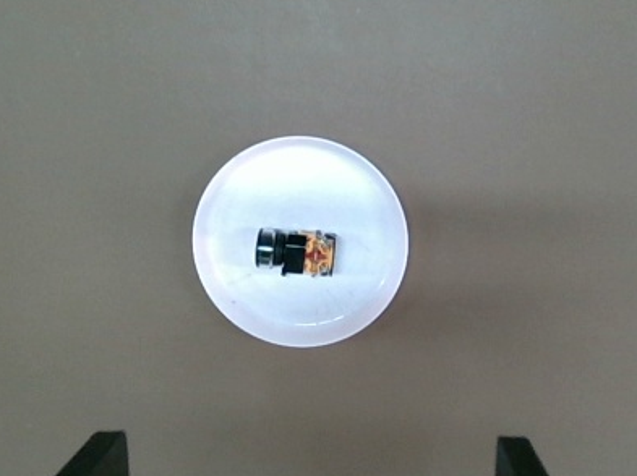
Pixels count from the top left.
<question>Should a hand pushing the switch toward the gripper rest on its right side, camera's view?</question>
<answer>No.</answer>
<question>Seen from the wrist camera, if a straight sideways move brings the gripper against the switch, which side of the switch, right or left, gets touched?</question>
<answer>Right.</answer>
